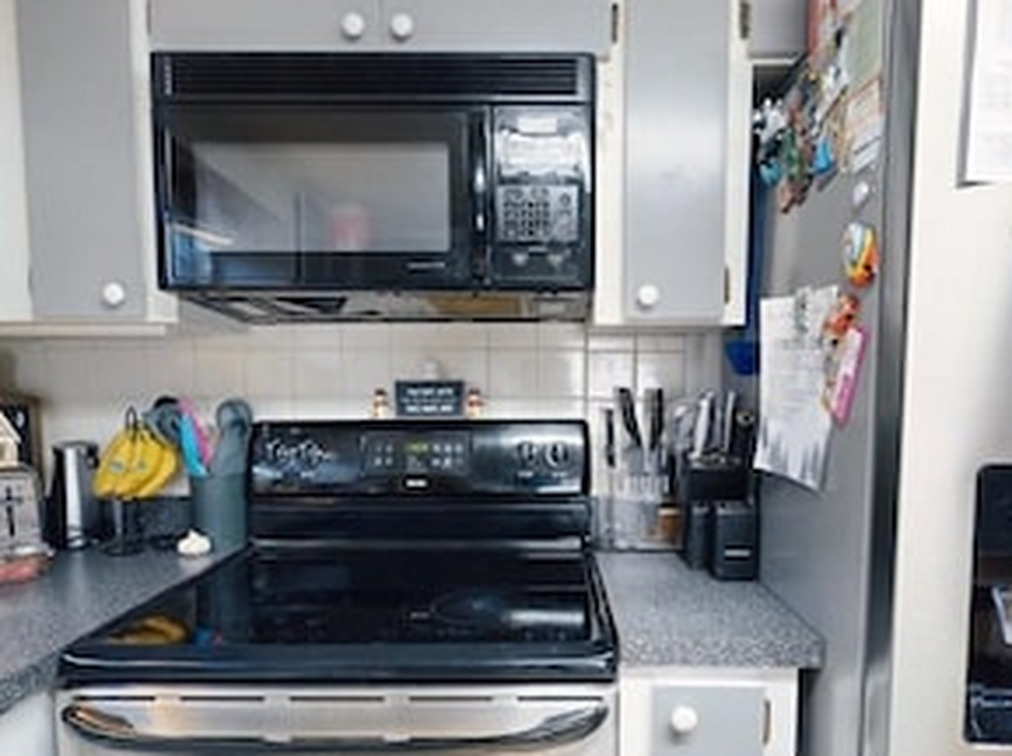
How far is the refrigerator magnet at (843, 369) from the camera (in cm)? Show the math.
Opposite edges: (858, 325), (835, 424)
Physical size: about 12.7 cm
Size in pixels = sqrt((858 - 835)^2 + (424 - 325)^2) = 102 px
Focal length: about 850 px
Distance from the camera = focal length * physical size / size in pixels = 850 * 12.7 / 102 = 105.8 cm
